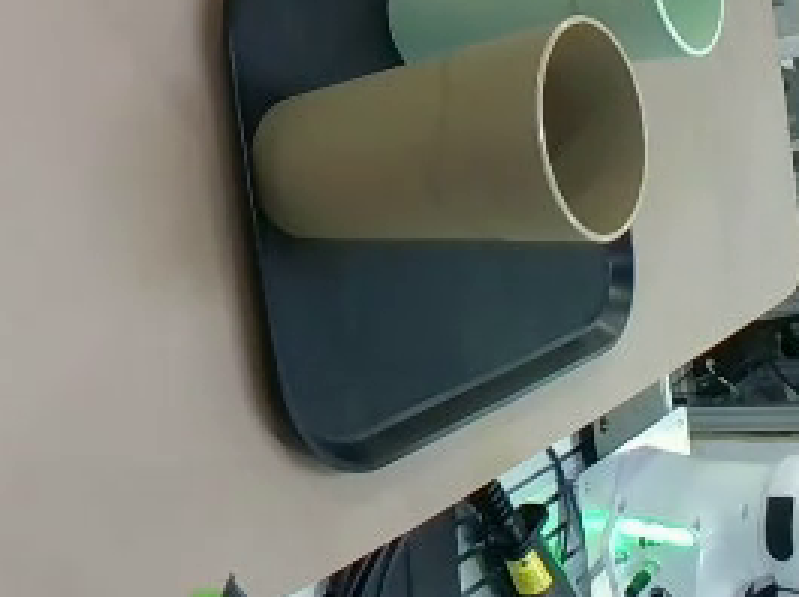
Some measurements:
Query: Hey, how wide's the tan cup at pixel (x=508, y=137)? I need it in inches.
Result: 2.8 inches
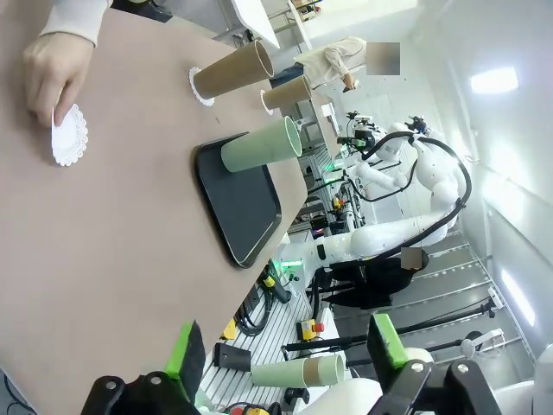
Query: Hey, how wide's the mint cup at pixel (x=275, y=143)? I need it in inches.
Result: 2.8 inches
